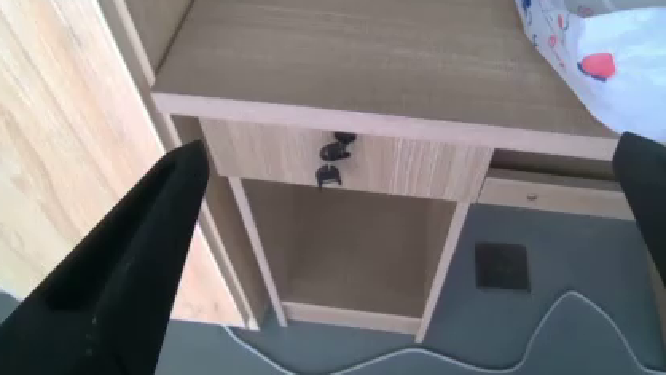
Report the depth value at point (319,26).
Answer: 500mm.
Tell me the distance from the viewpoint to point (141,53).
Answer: 446mm.
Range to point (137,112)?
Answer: 484mm.
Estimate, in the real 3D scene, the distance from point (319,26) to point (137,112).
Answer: 184mm.
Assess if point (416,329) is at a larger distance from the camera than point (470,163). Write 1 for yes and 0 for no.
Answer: 1
